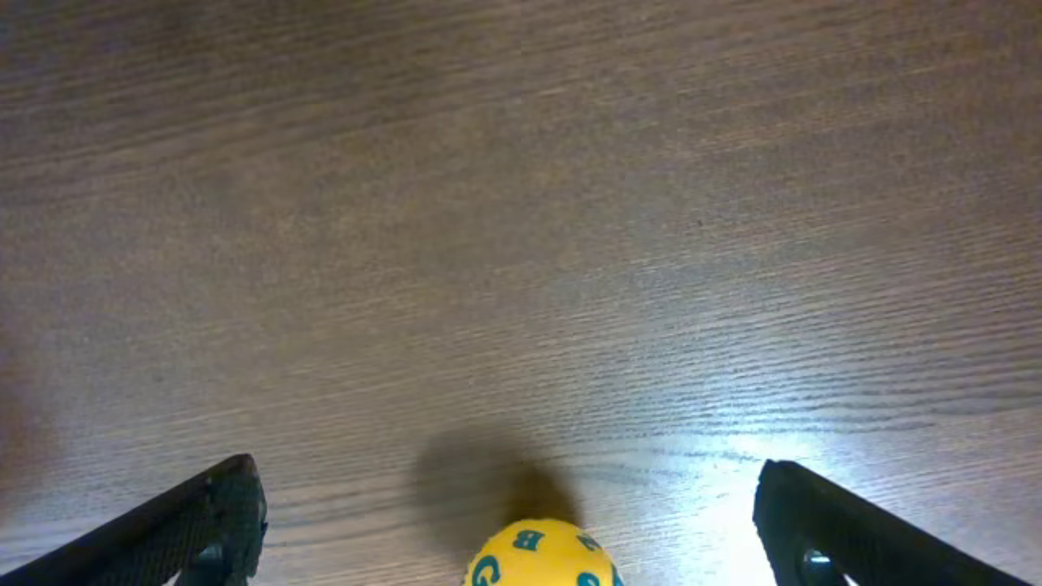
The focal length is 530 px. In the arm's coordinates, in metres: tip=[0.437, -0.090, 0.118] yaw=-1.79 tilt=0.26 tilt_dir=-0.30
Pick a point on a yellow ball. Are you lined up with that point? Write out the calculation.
Yellow ball: at (541, 554)
Spot straight below the gripper: (511, 323)
Offset right in the image ≈ 0.011 m
Offset up in the image ≈ -0.076 m
Image right, in the arm's axes = (cos(yaw), sin(yaw)) = (cos(-1.79), sin(-1.79)) = (-0.217, -0.976)
Image up, in the arm's axes = (-sin(yaw), cos(yaw)) = (0.976, -0.217)
Move = offset right × image right + offset up × image up = 0.011 × (-0.217, -0.976) + (-0.076) × (0.976, -0.217) = (-0.077, 0.006) m
Goal = tip + move = (0.437, -0.090) + (-0.077, 0.006) = (0.360, -0.084) m
Length of the move = √((-0.077)² + 0.006²) = 0.077 m
Lined up (within 0.02 m)? 0.077 ≥ 0.02, so no
